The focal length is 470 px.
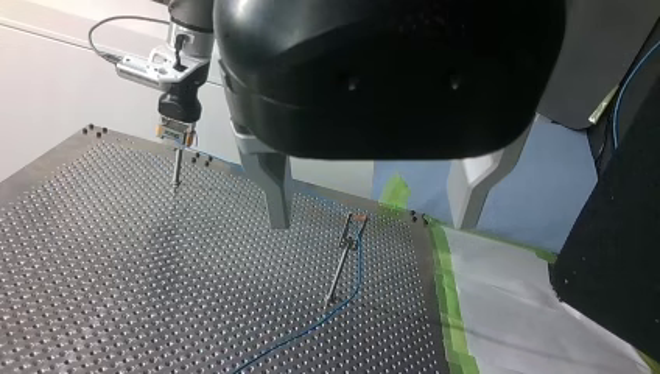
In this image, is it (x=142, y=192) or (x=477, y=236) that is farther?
(x=477, y=236)

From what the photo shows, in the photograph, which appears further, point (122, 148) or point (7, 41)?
point (7, 41)

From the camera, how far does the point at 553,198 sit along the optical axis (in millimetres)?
1330

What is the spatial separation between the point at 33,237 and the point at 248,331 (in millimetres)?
361

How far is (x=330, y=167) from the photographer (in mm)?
1560

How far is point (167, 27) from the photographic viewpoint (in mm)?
1649

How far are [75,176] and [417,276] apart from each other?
67.4 cm

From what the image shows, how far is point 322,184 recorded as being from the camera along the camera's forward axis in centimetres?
159.0

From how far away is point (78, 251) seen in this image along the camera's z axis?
72.1cm

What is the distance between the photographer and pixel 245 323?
2.259 feet

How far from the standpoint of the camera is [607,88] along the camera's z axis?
4.573ft

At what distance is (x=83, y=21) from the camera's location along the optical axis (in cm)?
160.0

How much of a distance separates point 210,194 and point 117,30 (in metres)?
0.99

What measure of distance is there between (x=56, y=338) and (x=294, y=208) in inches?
20.60

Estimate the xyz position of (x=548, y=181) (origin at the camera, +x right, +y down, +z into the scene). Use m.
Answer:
(0.612, -0.058, 1.363)

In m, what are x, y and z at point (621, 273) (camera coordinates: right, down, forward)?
(0.574, 0.144, 0.952)

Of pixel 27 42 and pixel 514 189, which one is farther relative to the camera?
pixel 27 42
